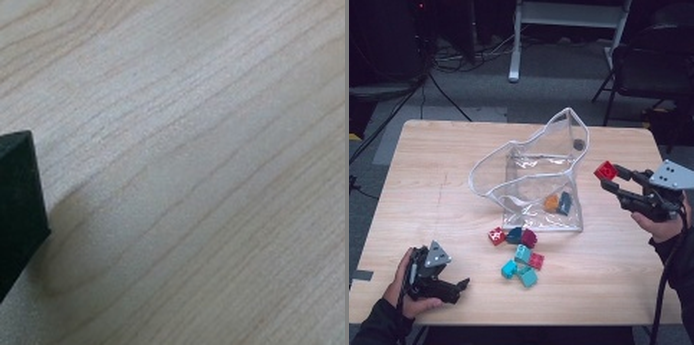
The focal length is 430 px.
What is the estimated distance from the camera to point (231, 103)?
105 mm

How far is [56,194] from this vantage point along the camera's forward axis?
10.2cm

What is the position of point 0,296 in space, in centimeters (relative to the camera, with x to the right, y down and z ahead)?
(-2.6, 1.9, 6.9)

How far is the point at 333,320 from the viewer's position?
3.35 inches

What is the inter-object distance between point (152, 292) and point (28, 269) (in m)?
0.027

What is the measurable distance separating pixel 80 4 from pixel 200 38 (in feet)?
0.115

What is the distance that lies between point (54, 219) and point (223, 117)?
0.151ft

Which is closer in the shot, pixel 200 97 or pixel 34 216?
pixel 34 216

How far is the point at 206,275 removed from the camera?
9.1 cm

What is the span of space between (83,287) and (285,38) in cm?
7.9

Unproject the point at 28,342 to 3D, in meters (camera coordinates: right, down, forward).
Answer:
(-0.029, 0.034, 0.091)

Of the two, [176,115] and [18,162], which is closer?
[18,162]

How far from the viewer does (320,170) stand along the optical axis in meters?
0.097

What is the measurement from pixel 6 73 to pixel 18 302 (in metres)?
0.057

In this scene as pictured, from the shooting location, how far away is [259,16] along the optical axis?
114 mm

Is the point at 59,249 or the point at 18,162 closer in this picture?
the point at 18,162

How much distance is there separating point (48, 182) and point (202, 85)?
4.4 centimetres

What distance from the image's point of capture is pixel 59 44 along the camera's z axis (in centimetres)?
11.7

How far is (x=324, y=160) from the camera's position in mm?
97

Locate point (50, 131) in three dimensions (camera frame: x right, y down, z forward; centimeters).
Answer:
(-2.9, -1.0, 10.8)

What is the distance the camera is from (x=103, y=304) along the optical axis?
92mm
